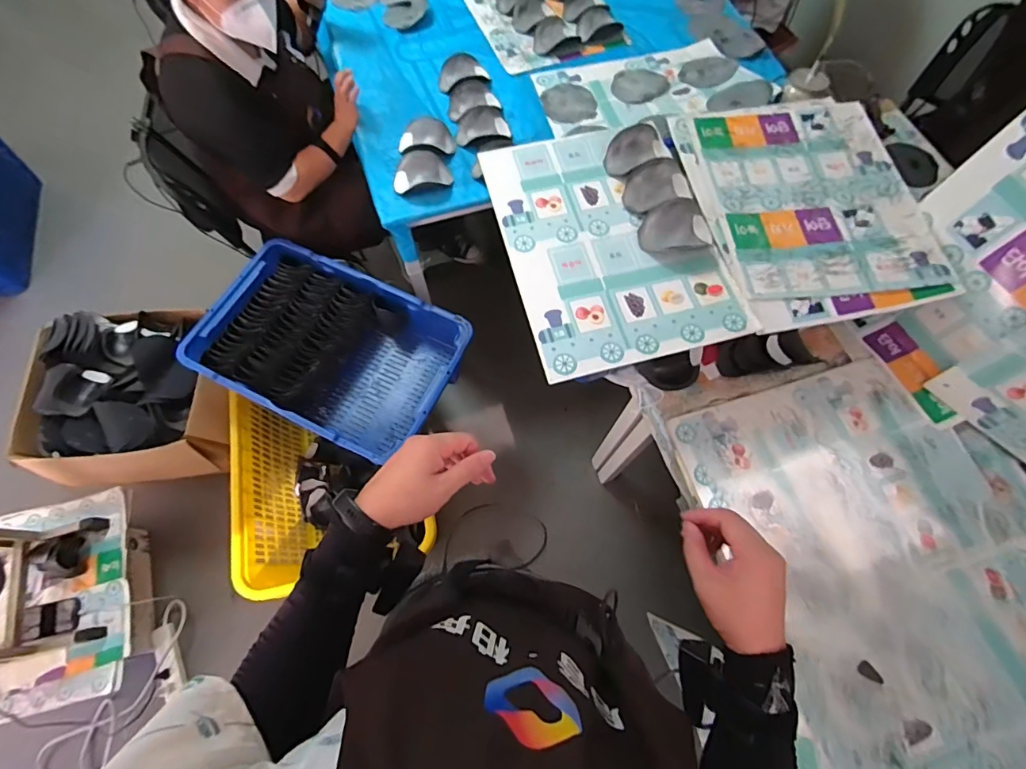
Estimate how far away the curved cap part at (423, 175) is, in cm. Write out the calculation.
Opposite edges: (393, 180), (453, 180)
Physical span ≈ 14.9 cm
Span in pixels = 453 - 393 = 60 px
Focal length ≈ 480 px
Distance from the camera = focal length * physical span / span in pixels = 480 * 14.9 / 60 = 119.2 cm
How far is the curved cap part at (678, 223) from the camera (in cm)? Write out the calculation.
Opposite edges: (637, 236), (711, 236)
Physical span ≈ 13.9 cm
Span in pixels = 711 - 637 = 74 px
Distance from the camera = focal length * physical span / span in pixels = 480 * 13.9 / 74 = 90.2 cm
